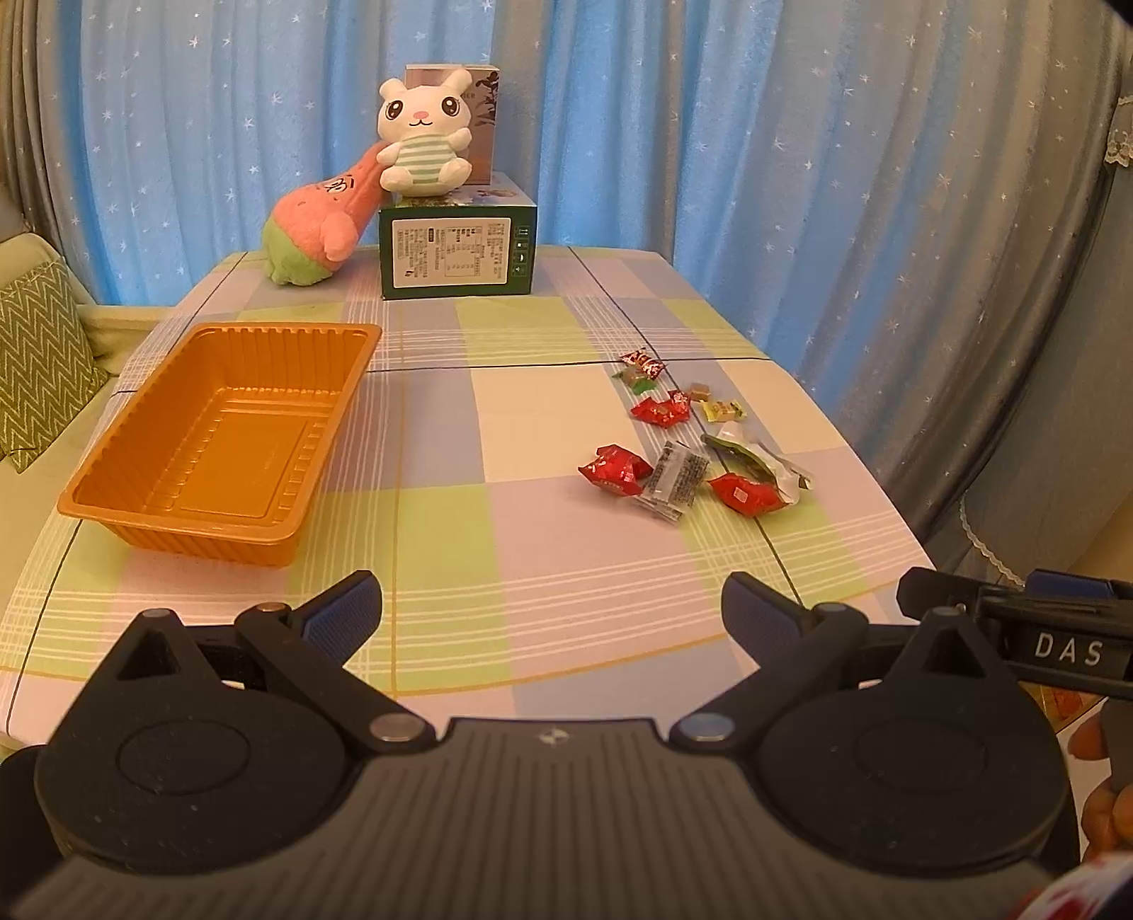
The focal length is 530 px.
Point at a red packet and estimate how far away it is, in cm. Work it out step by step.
Location: (615, 470)
Edge pixels: (605, 489), (625, 449)
Size in the image = √((625 − 605)² + (489 − 449)²) = 45 px
Physical size ≈ 3.6 cm
Distance = focal length × physical size ÷ size in the image = 530 × 3.6 ÷ 45 = 42.4 cm
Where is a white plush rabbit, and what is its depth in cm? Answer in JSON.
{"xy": [423, 122], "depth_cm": 56.2}
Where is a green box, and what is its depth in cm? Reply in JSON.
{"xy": [466, 240], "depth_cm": 63.5}
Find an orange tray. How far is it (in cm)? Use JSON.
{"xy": [210, 464], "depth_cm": 39.5}
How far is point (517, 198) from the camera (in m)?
0.655
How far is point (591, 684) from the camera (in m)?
0.298
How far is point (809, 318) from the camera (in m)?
1.059
